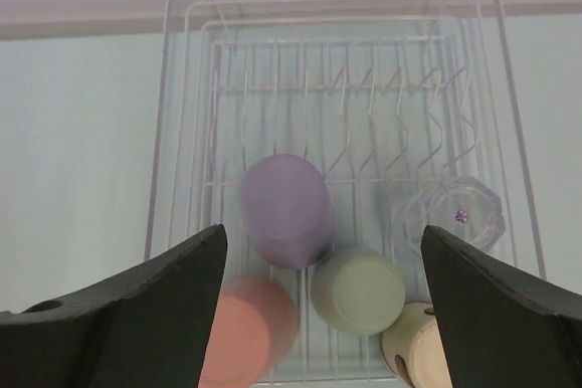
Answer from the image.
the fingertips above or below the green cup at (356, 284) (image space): above
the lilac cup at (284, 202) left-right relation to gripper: left
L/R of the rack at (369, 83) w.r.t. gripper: right
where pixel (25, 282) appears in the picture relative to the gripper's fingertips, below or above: below
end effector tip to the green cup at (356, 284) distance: 137 millimeters
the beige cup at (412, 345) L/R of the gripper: right
